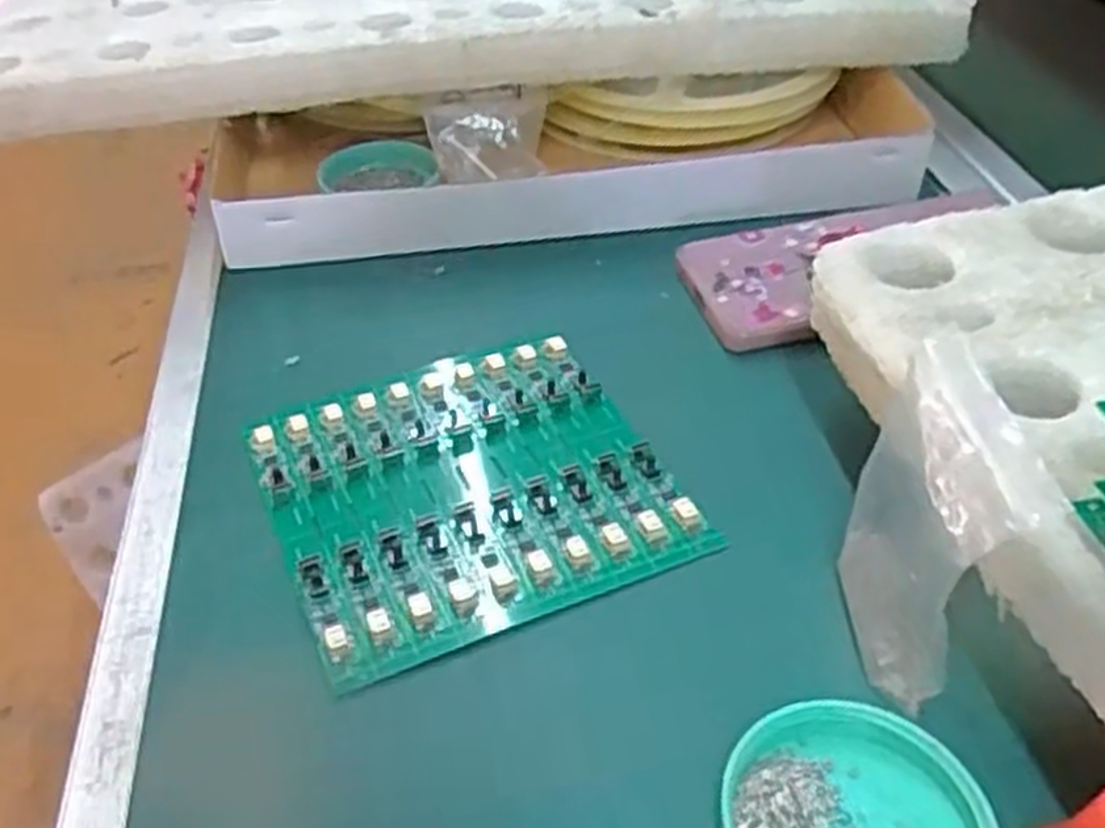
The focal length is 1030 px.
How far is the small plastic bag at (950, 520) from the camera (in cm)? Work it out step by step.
Edges: (957, 334), (909, 712)
True span ≈ 10.8 cm
Span in the image = √((957 - 909)² + (712 - 334)²) = 381 px
Distance = focal length · true span / span in the image = 1030 · 10.8 / 381 = 29.2 cm
